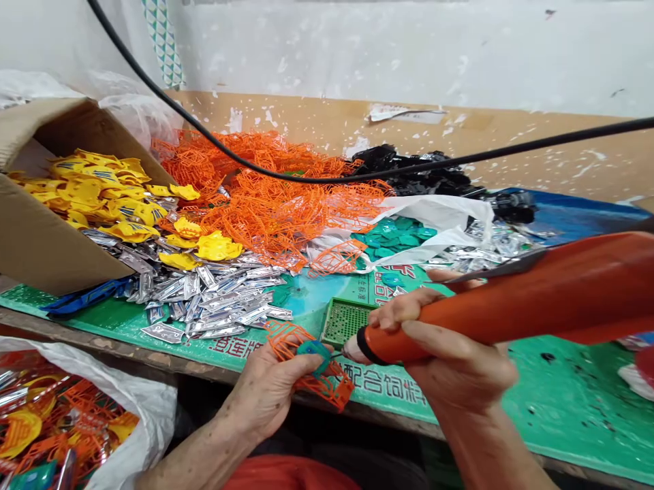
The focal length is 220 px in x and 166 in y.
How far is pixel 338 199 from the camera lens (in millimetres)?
551

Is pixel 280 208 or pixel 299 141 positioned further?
pixel 299 141

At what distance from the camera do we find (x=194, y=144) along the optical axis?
57.8 cm

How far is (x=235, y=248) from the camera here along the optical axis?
38.8 cm

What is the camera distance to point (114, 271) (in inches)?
11.09

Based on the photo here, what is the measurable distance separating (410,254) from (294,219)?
0.264 m

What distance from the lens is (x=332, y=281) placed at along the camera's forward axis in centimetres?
42.8

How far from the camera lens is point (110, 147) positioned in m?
0.366

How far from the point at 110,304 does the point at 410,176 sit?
2.798 feet

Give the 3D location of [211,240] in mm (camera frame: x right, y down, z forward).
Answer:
(-220, -11, 376)

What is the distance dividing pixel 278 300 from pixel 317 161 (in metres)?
0.609

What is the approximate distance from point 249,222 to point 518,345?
53.5 cm

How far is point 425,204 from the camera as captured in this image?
0.565 metres

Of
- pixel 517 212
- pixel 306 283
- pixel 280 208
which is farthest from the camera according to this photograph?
pixel 517 212

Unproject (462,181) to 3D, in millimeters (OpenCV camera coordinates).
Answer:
(394, -254, 752)

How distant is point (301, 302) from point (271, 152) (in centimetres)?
60.9

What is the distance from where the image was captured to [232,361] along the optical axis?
26.2 centimetres

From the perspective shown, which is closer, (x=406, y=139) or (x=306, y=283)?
(x=306, y=283)

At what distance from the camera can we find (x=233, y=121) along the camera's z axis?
0.744 m

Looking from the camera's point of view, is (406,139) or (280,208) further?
(406,139)

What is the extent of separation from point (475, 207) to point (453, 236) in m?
0.086

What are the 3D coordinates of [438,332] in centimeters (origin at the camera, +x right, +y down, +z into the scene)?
(6.7, 7.2, 14.9)

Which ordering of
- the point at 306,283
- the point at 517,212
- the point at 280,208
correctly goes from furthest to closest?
the point at 517,212 → the point at 280,208 → the point at 306,283
